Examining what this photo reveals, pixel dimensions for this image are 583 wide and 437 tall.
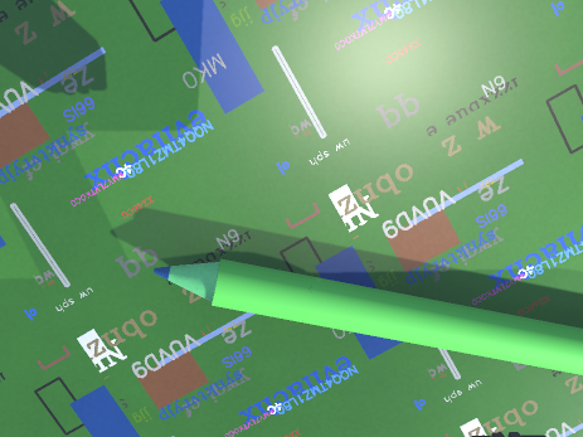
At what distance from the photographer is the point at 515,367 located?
14.9cm

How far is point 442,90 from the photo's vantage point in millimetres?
135

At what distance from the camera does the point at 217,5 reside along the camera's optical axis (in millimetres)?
127

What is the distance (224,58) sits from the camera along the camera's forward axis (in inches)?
5.10

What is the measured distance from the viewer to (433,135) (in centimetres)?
13.6

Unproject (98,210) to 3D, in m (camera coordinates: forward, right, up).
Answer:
(0.134, -0.037, 0.001)

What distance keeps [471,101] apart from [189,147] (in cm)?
5.4

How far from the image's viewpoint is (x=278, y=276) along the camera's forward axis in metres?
0.13

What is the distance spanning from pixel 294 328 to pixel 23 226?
0.187 feet

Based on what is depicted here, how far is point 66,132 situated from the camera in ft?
0.43

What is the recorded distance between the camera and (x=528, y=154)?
139 mm

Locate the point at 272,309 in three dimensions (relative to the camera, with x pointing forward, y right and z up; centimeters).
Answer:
(13.2, -0.4, -1.7)
